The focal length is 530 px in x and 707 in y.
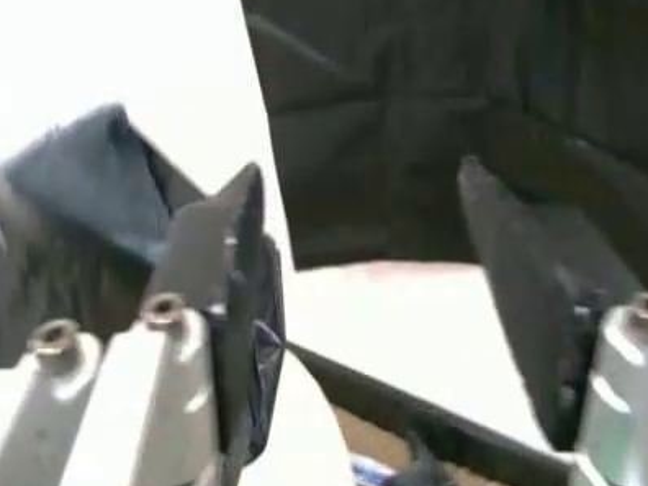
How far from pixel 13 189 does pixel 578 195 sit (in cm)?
29.4

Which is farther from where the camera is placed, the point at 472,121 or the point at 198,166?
the point at 198,166

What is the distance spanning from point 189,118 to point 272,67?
17.7cm

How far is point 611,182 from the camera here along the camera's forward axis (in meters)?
0.295

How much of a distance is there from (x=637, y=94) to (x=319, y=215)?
0.240m

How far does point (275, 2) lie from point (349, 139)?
0.305 ft

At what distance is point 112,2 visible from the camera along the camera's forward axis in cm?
50.0

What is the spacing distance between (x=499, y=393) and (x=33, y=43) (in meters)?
0.586

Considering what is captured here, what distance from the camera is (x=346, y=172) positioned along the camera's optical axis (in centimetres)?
41.2

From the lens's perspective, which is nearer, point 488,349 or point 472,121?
point 472,121

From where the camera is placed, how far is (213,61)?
18.60 inches

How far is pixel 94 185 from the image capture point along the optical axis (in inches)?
6.79

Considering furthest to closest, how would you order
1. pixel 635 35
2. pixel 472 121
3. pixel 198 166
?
pixel 198 166 → pixel 472 121 → pixel 635 35

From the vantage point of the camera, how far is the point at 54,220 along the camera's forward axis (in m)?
0.170

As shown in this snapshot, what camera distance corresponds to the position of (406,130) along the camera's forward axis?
0.380 meters

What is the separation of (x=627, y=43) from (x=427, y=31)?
0.389 ft

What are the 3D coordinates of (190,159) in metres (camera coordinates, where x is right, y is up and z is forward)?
(-0.145, 0.067, 0.561)

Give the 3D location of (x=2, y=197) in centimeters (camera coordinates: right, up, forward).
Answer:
(-10.6, 1.1, 17.0)

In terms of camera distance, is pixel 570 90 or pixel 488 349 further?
pixel 488 349

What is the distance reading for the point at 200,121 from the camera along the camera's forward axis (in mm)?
521

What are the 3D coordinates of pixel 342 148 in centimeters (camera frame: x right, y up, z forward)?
(1.3, 5.4, 40.2)

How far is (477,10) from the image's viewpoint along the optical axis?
0.318 m

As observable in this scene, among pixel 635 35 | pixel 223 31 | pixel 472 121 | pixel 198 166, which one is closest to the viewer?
pixel 635 35
